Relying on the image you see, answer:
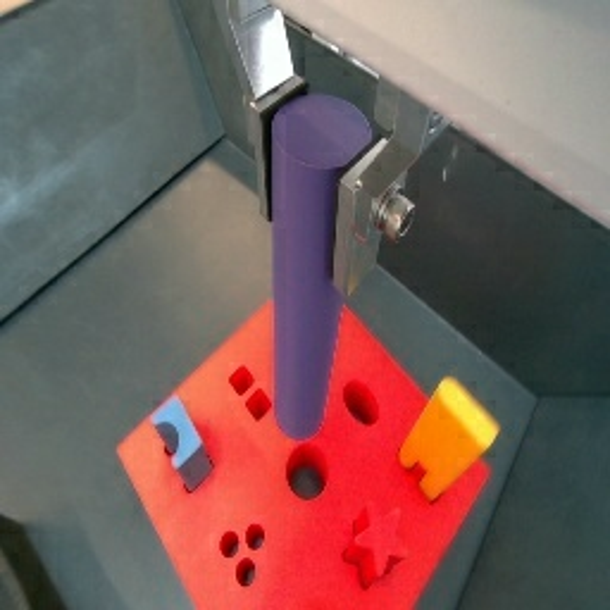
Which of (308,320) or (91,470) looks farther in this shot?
(91,470)

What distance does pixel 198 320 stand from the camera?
1.419 ft

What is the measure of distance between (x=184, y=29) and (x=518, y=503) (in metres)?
0.604

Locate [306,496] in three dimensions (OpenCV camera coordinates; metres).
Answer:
(0.007, 0.133, 0.344)

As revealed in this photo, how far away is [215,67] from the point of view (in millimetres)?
533

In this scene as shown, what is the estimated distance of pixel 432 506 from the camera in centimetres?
30.6

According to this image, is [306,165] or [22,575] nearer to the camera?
[306,165]

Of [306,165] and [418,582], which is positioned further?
[418,582]

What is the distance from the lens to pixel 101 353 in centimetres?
41.1

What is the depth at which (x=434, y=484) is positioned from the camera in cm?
29.1

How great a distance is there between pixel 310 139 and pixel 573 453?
353mm

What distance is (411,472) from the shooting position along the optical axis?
0.316 metres

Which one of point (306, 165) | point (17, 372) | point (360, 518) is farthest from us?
point (17, 372)

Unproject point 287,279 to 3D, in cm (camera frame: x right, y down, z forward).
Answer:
(-0.5, -0.8, 15.7)

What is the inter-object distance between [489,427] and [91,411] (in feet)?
1.210

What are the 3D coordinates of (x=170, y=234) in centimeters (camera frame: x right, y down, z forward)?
(-16.8, -6.9, 48.7)

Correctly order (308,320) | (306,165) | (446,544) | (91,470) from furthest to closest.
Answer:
(91,470)
(446,544)
(308,320)
(306,165)

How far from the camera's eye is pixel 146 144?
0.505 meters

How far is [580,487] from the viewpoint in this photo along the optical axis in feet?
1.028

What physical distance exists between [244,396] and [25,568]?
199 millimetres

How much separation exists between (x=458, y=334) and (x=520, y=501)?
0.146 m

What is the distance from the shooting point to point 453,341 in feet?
1.407

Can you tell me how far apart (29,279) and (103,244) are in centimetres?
8.6
